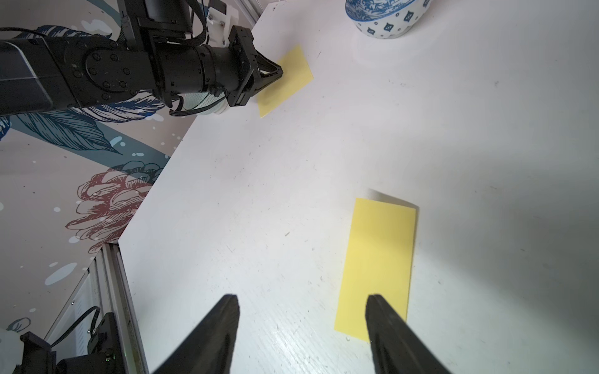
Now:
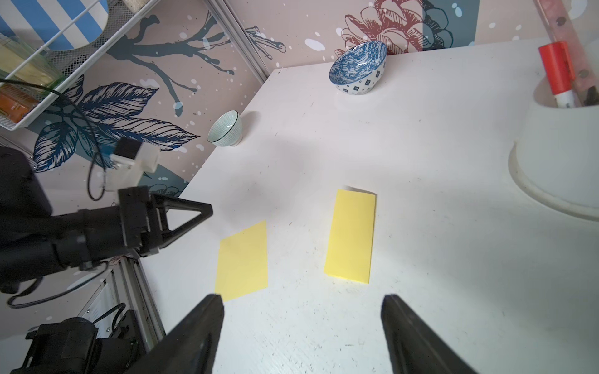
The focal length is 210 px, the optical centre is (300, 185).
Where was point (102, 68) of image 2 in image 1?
[18, 3]
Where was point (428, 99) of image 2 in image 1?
[512, 44]
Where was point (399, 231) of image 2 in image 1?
[457, 276]
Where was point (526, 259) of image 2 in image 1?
out of view
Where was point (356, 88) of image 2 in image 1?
[388, 27]
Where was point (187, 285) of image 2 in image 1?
[166, 295]
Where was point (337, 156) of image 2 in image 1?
[355, 138]
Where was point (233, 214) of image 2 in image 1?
[217, 209]
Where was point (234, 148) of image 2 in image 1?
[217, 118]
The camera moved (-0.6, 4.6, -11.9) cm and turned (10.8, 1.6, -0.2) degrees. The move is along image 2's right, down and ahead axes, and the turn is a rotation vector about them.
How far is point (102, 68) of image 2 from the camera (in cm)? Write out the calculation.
Match in image 1: (18, 3)
Lens distortion: small, but non-square pixels can throw off triangulation
Depth ≈ 51.5 cm
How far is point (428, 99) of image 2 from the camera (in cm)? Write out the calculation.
Match in image 1: (512, 44)
Lens distortion: small, but non-square pixels can throw off triangulation
Depth ≈ 36.7 cm
